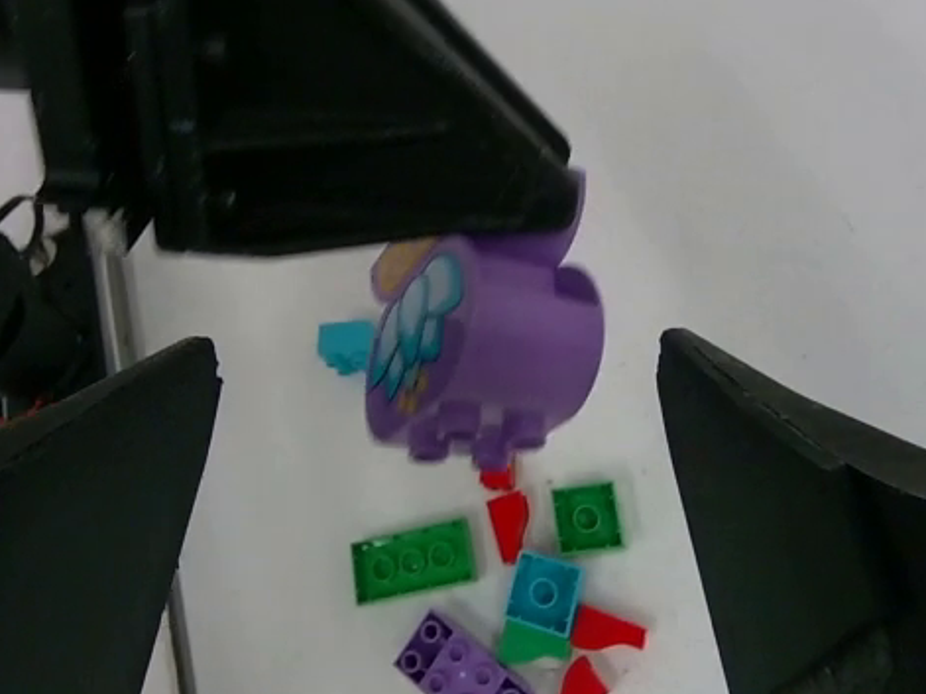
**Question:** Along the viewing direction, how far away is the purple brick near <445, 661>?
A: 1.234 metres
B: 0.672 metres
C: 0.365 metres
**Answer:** C

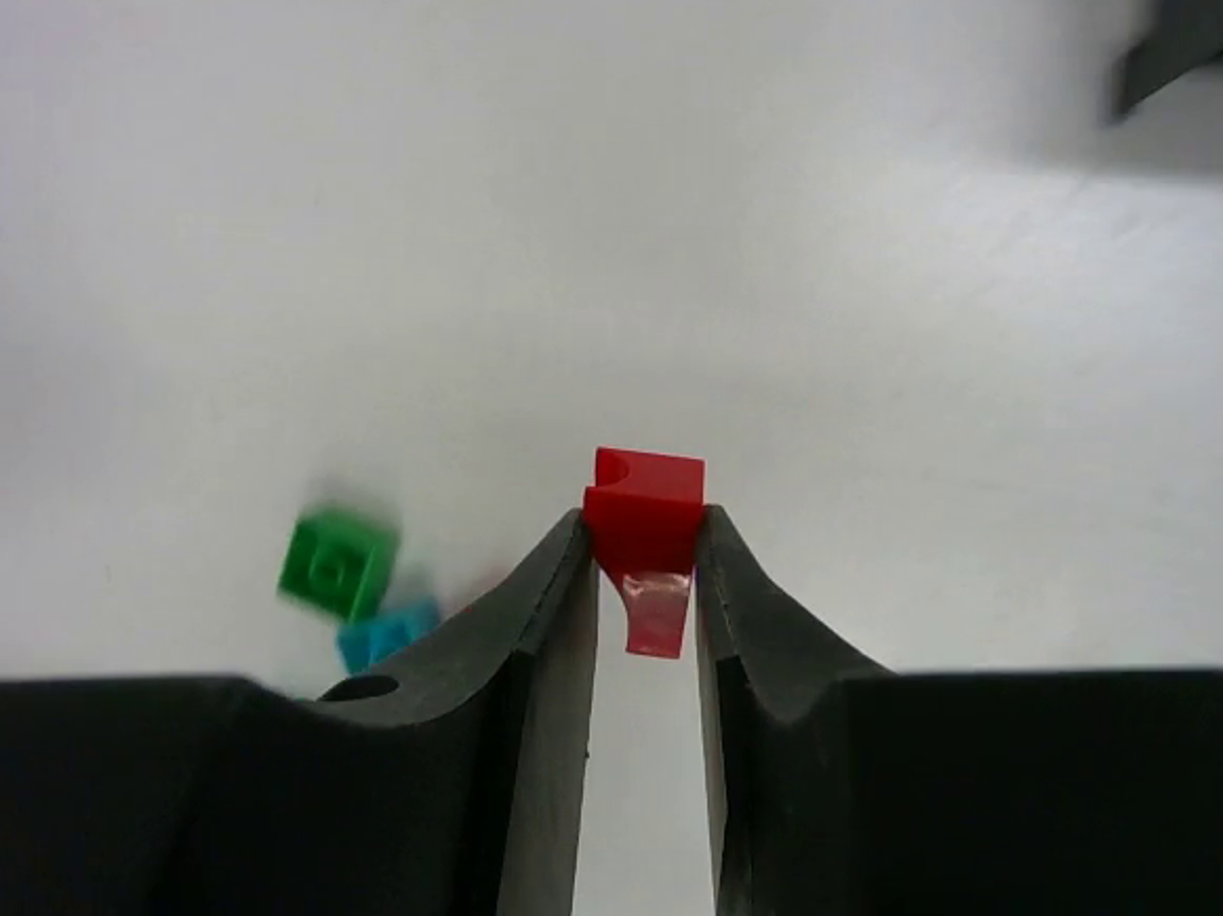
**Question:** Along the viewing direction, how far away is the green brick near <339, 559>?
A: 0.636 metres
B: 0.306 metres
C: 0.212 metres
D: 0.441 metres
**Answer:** B

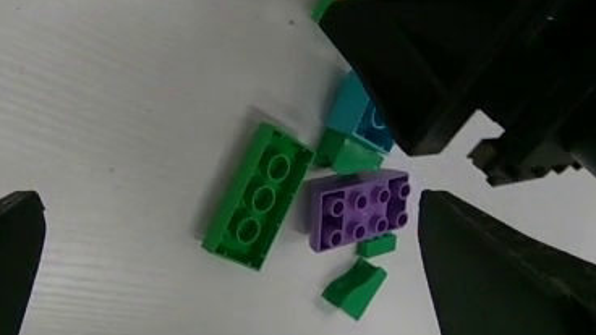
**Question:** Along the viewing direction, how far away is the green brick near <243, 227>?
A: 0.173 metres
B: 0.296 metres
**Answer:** B

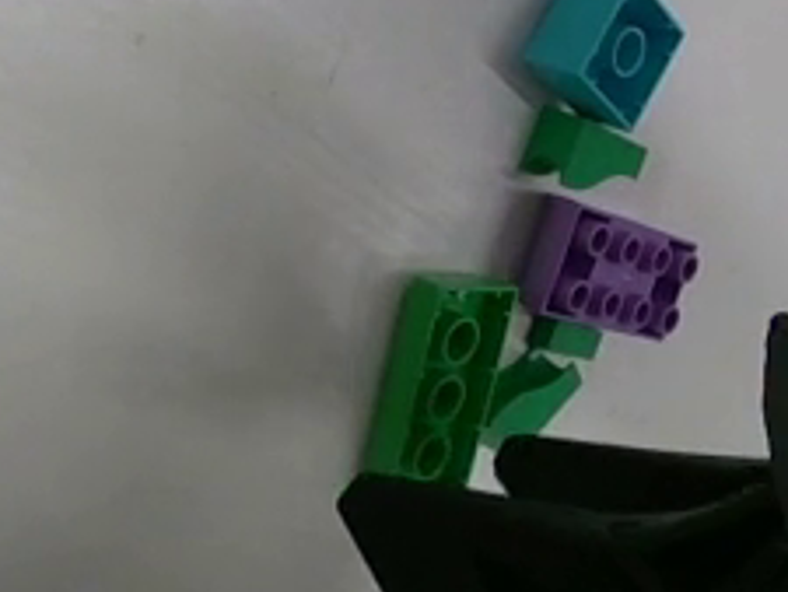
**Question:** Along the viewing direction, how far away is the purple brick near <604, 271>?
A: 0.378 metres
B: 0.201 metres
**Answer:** A

